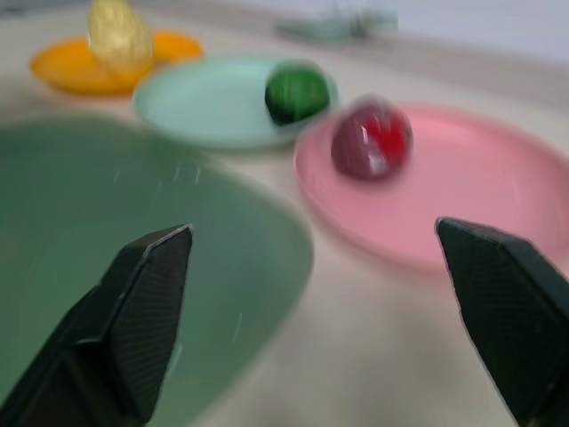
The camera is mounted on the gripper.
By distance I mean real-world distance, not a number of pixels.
Between point (277,129) and point (378,160), the distance is 102mm.
Measured from the camera, point (240,385) is 146mm away.
The camera sees point (378,149) at a depth of 237mm.
Of point (136,85) and point (378,160), the one nearer the lens is point (378,160).
In this image, the depth of point (277,129) is roughly 304mm.
In this image, the depth of point (501,195) is roughly 241mm.
In camera coordinates, point (159,248) has a depth of 77mm.
